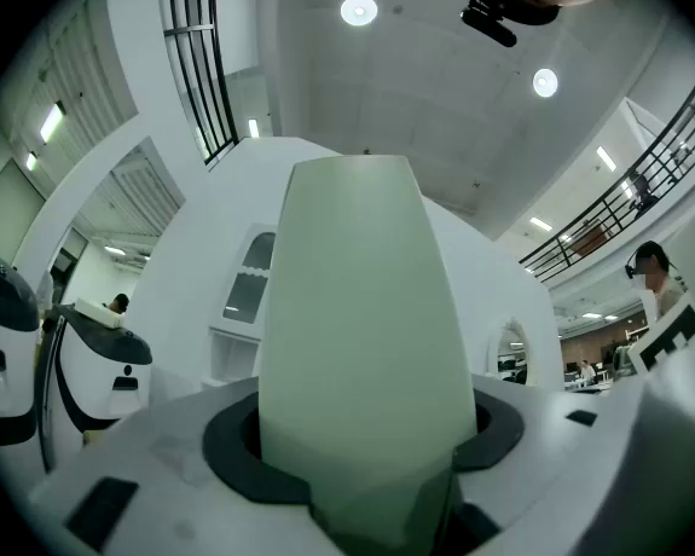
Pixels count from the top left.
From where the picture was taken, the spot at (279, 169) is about 1.68 meters away.
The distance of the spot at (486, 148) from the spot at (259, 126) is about 5.43 meters.
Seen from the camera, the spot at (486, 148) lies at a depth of 3.45 meters.
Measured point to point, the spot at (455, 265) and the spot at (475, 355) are 0.74 meters apart.
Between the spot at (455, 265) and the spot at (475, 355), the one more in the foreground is the spot at (475, 355).
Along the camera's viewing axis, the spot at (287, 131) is 2.88 meters out.
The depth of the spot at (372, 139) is 3.95 meters.
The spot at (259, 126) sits 2.77 meters from the camera.
